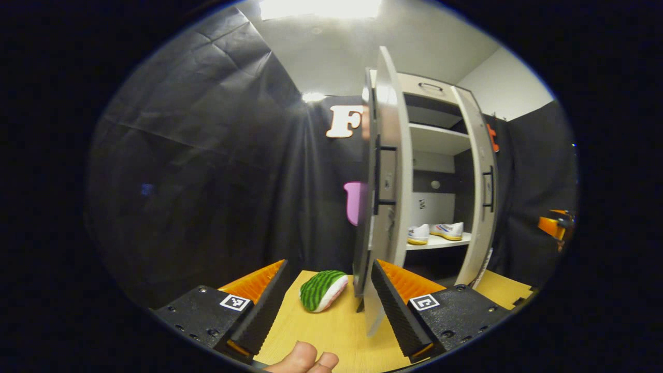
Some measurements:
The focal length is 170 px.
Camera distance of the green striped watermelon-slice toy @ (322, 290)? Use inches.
18.7 inches
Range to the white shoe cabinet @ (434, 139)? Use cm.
52.2 centimetres
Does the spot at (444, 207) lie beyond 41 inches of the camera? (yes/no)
no
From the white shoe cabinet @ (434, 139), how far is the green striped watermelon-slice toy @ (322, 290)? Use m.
0.756 metres
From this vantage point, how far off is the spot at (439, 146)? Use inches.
23.0 inches
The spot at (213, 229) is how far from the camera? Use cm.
35.4 centimetres
